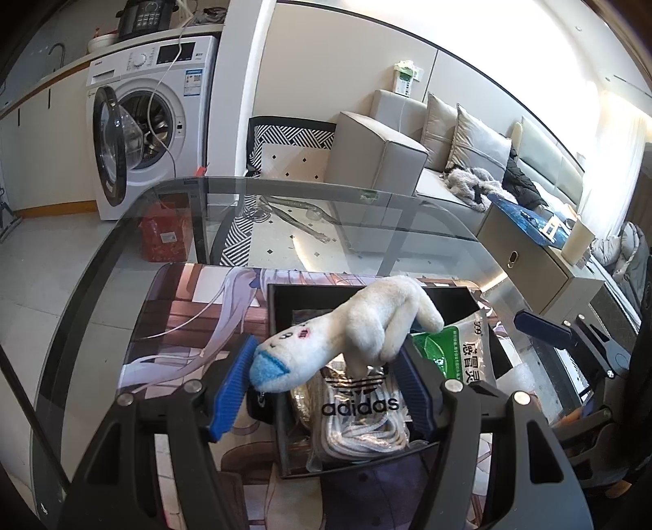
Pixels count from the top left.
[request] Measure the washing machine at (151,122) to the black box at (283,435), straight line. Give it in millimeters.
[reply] 1132 millimeters.
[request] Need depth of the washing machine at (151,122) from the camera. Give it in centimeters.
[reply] 69.7 centimeters.
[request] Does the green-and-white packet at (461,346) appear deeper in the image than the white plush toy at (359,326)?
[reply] Yes.
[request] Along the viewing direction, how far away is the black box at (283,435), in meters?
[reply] 0.095 meters.
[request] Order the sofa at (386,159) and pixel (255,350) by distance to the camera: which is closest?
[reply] Pixel (255,350).
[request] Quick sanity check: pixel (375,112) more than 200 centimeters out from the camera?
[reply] No.
